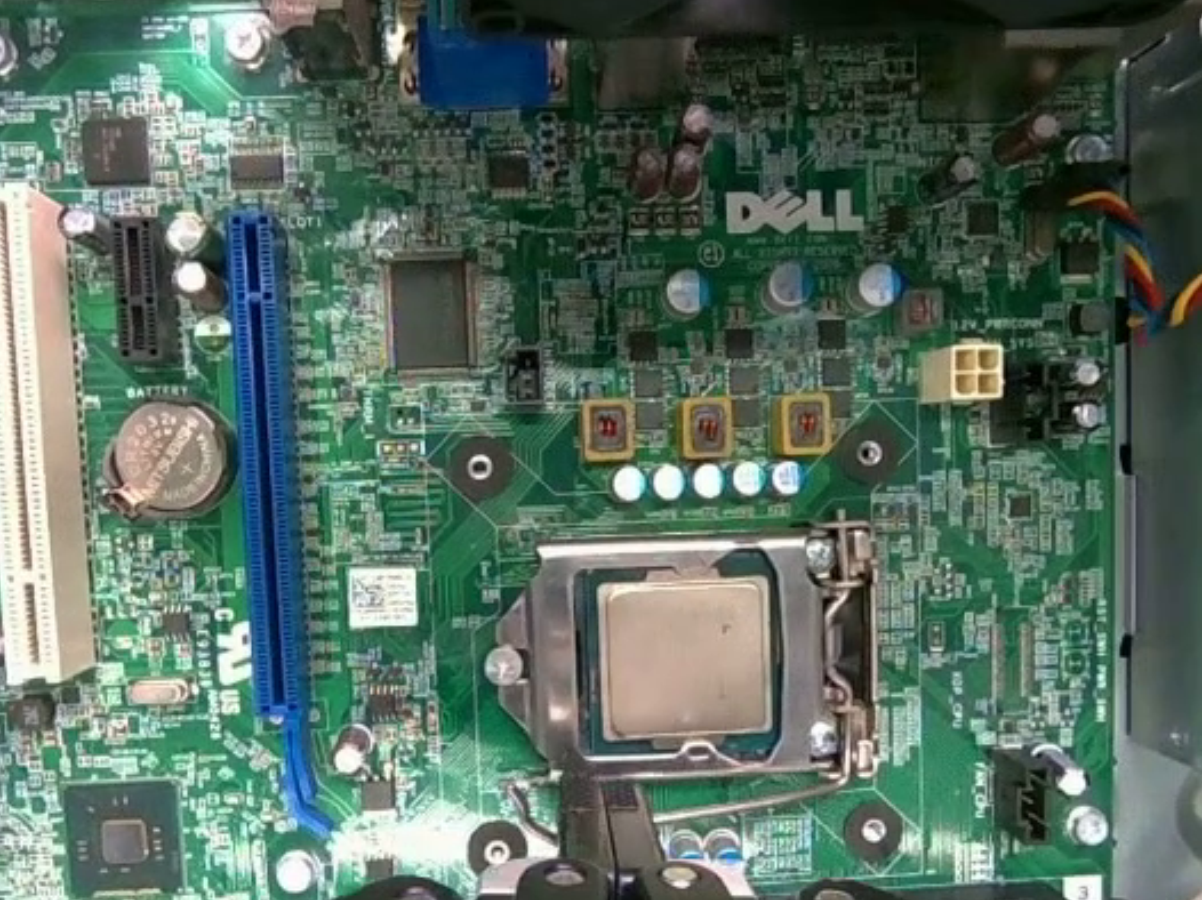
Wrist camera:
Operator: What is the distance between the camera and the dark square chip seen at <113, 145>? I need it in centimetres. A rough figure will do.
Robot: 17cm
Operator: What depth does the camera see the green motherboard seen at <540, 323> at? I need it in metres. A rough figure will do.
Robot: 0.17m
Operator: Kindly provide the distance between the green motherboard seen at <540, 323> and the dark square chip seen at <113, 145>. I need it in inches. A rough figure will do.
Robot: 3in
